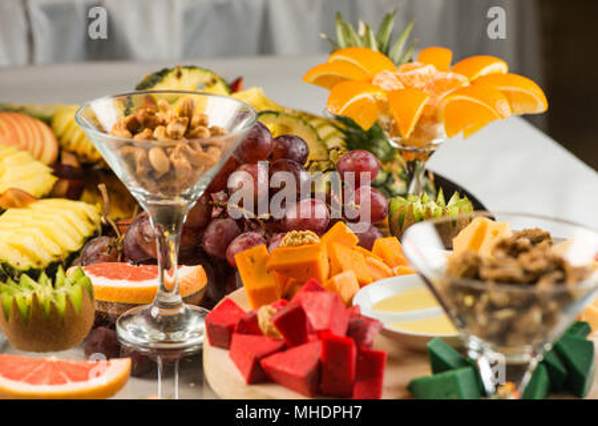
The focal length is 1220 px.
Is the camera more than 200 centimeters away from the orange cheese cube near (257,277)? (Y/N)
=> N
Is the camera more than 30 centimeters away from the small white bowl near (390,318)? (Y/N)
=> Y
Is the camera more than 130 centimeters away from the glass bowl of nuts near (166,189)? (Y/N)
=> N
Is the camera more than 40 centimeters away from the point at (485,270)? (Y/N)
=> Y
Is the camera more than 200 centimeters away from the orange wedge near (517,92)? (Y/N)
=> N
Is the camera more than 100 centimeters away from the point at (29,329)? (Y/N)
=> N
